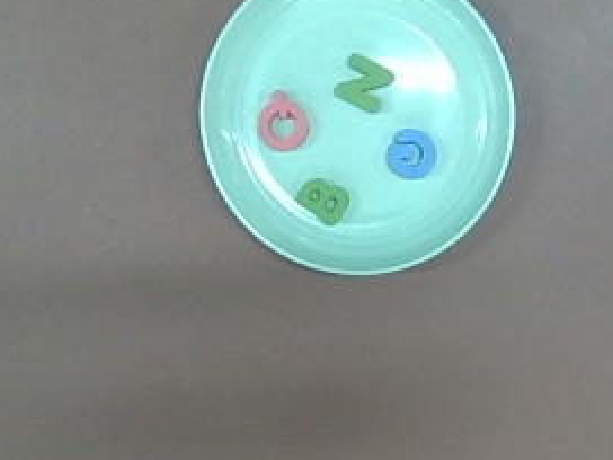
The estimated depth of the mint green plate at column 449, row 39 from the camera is 55.8 cm.
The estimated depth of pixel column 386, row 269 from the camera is 56.4 cm.
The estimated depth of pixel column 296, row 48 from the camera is 57.7 cm.
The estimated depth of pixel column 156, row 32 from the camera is 59.6 cm.
